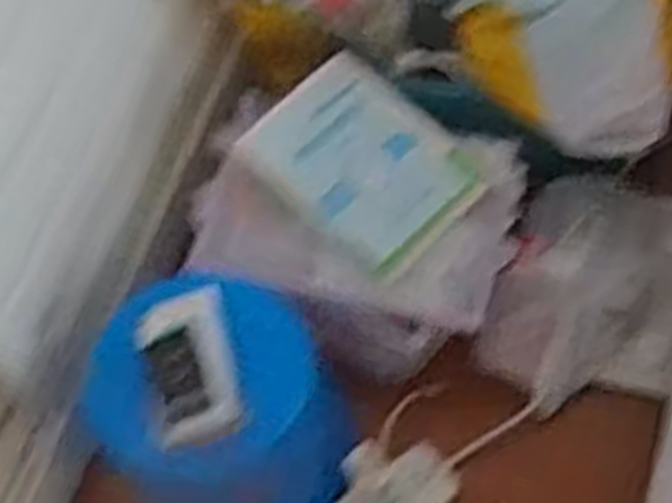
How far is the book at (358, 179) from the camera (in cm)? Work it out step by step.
Endpoints: (286, 94), (437, 238)
Real span ~ 23.5 cm
Span in the image = sqrt((437 - 286)**2 + (238 - 94)**2) = 209 px
Focal length ~ 1110 px
Distance from the camera = focal length * real span / span in the image = 1110 * 23.5 / 209 = 124.8 cm
